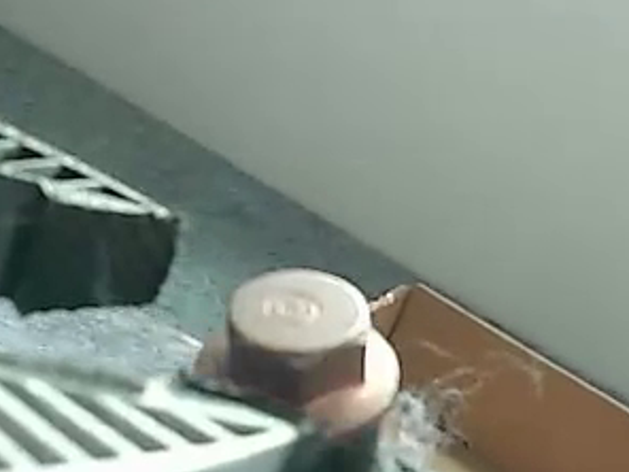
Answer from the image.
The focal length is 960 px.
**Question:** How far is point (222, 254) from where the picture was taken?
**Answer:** 0.46 meters.

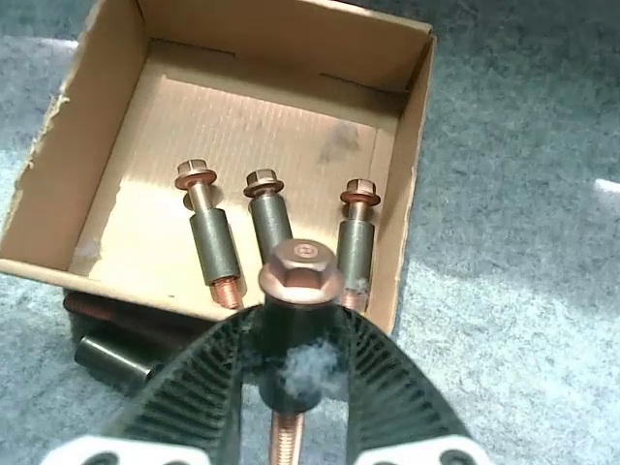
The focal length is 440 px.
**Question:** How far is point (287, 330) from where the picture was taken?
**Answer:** 0.10 meters.

